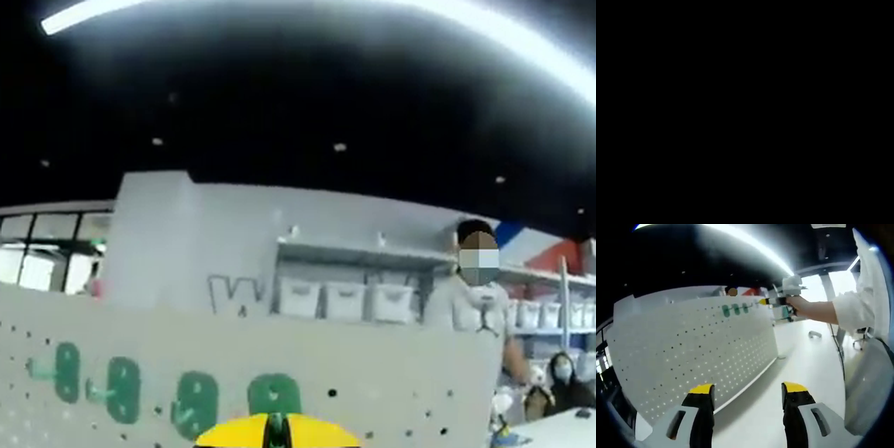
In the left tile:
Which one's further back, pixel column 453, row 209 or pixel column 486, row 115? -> pixel column 453, row 209
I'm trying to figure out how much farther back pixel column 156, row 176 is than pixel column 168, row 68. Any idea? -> 1.02 m
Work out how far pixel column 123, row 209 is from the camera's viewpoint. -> 2.63 m
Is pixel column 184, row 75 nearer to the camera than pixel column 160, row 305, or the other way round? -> pixel column 184, row 75
